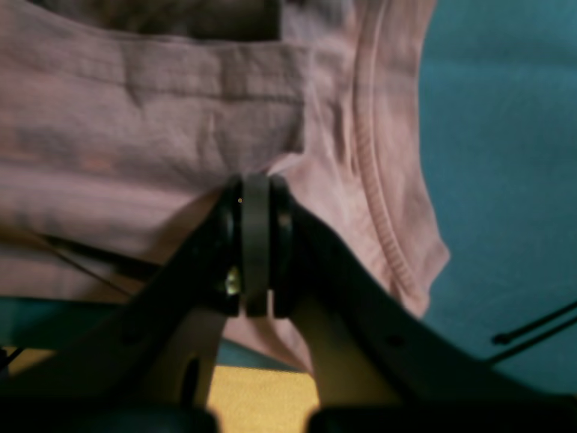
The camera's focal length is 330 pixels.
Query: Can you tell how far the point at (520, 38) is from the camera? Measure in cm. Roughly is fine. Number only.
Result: 15
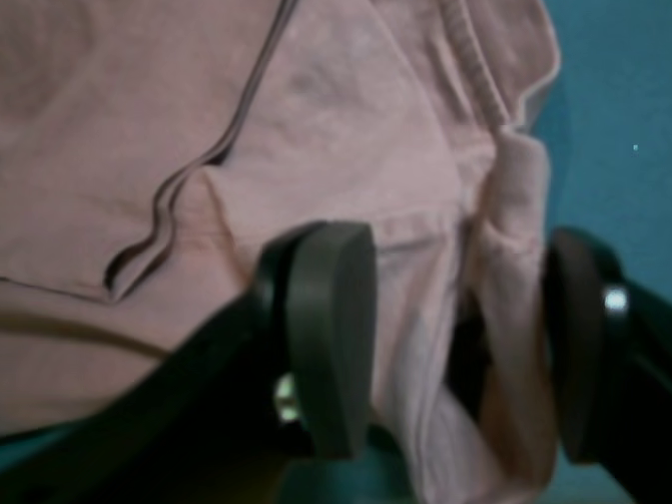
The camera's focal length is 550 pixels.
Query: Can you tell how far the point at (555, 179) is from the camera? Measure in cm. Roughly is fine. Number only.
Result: 15
